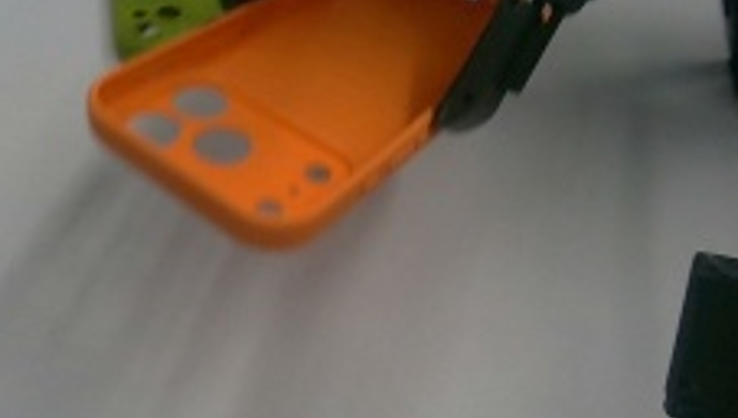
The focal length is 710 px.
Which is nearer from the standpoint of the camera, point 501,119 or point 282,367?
point 282,367

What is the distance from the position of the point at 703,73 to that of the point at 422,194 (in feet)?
0.646

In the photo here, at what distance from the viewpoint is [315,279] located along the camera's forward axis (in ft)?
0.892

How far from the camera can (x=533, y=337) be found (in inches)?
10.87

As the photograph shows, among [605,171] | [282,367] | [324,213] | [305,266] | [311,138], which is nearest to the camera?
[324,213]

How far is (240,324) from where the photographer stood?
252 millimetres

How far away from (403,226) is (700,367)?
21.1cm

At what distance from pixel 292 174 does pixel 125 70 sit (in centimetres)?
5.8

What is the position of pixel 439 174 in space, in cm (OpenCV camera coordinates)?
(2.9, -1.5, 32.2)

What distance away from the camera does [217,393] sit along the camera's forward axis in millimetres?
233

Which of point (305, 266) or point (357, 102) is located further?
point (305, 266)

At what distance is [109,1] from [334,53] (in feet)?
0.606

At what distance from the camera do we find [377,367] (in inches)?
9.97

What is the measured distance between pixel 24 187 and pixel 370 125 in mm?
152

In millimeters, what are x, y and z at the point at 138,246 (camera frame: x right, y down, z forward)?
(-89, 14, 264)

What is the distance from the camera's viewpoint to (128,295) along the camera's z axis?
0.820 ft

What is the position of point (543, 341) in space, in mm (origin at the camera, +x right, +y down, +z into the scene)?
(64, 50, 276)

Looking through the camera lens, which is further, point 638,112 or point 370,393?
point 638,112

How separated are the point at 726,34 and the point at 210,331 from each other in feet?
1.174

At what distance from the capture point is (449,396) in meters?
0.252

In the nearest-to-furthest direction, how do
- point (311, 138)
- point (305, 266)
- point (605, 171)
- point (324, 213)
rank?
1. point (324, 213)
2. point (311, 138)
3. point (305, 266)
4. point (605, 171)

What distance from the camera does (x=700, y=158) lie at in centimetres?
36.5

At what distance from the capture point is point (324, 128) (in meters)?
0.208
